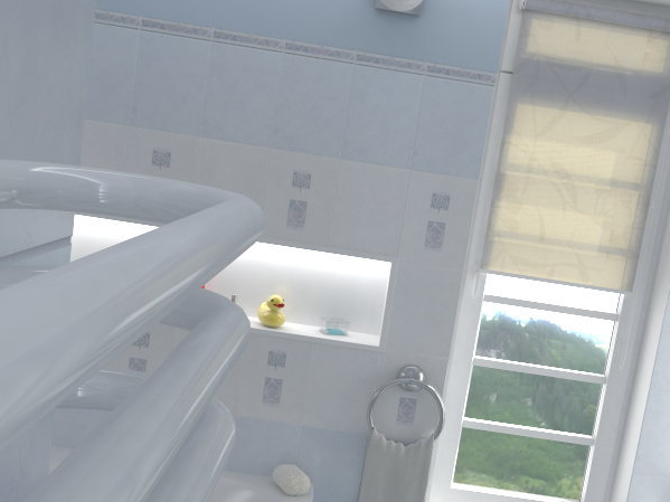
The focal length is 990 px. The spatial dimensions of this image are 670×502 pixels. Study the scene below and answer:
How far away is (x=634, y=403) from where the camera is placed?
3.77 meters

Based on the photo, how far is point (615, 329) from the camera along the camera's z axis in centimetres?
380

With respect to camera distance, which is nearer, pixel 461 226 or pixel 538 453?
pixel 461 226

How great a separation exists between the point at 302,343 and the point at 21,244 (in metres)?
3.17

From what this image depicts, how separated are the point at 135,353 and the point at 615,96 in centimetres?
202

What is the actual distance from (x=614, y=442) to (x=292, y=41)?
1.97 metres

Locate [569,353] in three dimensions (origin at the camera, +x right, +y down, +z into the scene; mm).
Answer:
(921, 403, 3831)

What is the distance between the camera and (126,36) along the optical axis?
3.57m

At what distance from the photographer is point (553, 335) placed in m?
3.83

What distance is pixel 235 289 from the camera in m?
3.85

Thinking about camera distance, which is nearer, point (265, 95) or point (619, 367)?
point (265, 95)

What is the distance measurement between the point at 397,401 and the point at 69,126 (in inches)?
126

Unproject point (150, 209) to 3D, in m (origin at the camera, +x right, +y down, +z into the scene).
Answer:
(-0.07, -0.02, 0.39)

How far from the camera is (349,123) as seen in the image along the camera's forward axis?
3.57 meters

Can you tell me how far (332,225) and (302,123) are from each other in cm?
38

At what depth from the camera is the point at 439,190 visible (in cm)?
358

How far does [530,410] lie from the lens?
3.86m

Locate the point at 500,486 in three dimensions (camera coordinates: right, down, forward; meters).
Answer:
(0.66, 0.95, 3.90)

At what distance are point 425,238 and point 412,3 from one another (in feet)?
2.69

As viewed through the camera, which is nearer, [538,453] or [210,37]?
[210,37]

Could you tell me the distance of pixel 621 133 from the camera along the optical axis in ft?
12.1
